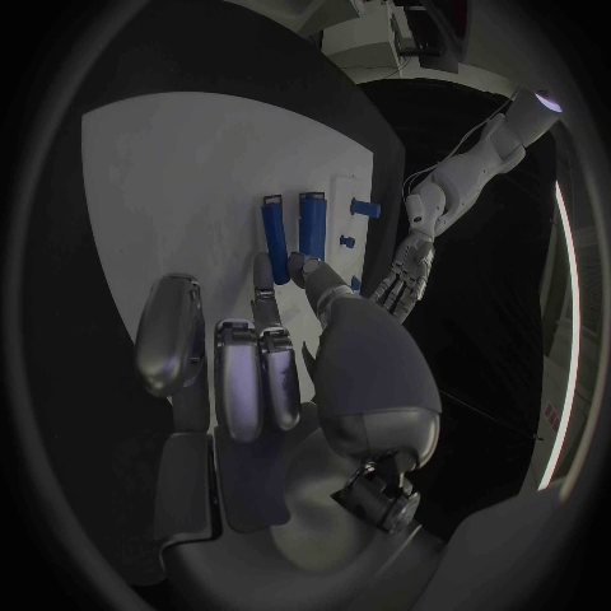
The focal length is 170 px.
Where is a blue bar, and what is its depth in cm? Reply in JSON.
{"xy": [312, 206], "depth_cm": 14.2}
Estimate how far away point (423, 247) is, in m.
0.318
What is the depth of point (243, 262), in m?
0.137
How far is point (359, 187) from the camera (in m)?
0.254
